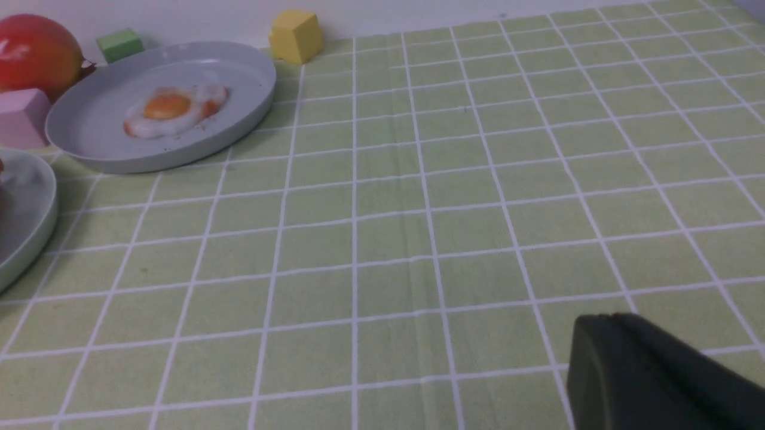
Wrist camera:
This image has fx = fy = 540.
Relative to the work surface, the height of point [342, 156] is 0 mm.
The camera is 233 mm above the work surface.
